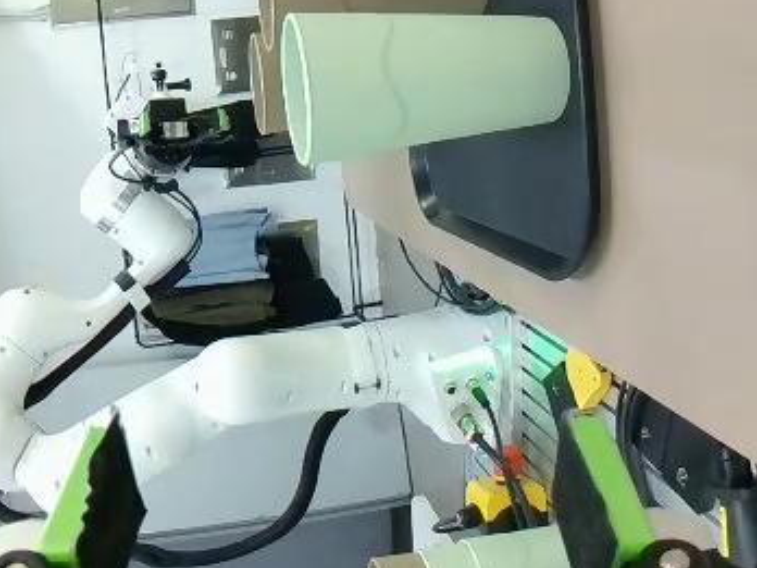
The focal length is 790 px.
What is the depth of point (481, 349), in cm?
96.2
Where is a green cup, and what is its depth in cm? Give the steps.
Pixel: (423, 88)
Edge pixels: (425, 14), (425, 142)
Size in the image = 142 - 14 = 128 px
Real size: about 7.2 cm
Depth = focal length * real size / size in the image = 790 * 7.2 / 128 = 44.4 cm
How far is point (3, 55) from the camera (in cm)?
399.2
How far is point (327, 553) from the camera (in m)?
4.678
